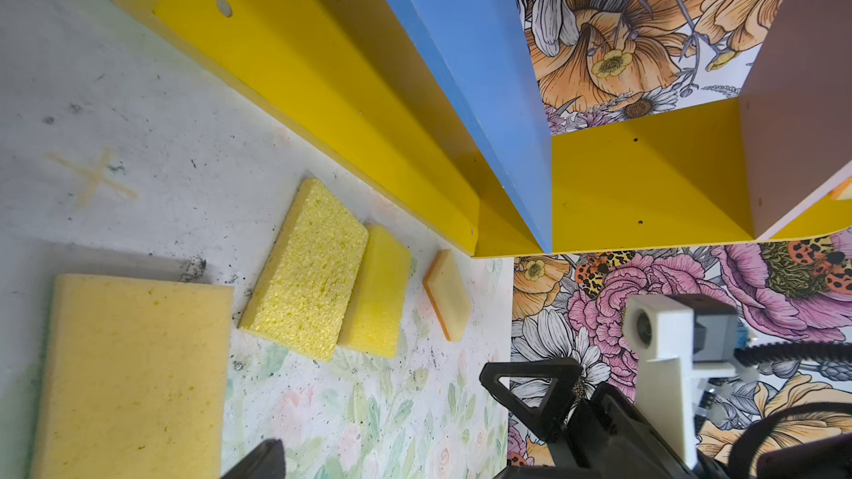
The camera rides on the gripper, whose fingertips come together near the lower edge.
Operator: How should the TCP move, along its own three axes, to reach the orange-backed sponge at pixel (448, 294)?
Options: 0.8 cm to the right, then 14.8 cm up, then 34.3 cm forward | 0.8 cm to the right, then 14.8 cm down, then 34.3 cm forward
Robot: 0.8 cm to the right, then 14.8 cm down, then 34.3 cm forward
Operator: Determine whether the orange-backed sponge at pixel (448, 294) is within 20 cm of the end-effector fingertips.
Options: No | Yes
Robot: No
